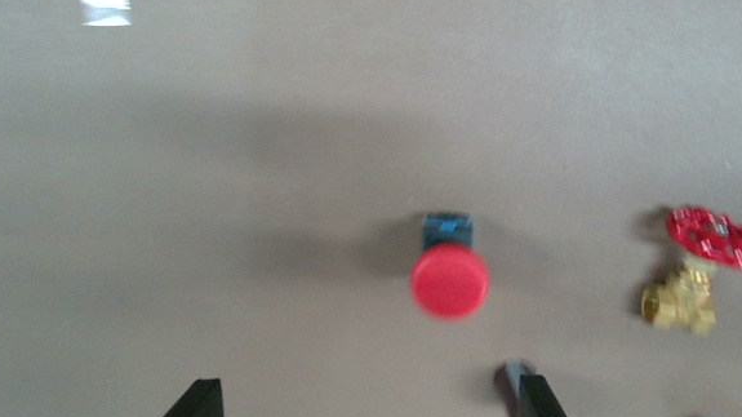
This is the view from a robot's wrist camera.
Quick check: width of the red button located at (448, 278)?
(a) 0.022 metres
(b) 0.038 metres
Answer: (b)
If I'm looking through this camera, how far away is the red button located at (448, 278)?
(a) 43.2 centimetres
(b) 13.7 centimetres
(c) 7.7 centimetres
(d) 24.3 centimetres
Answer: (d)
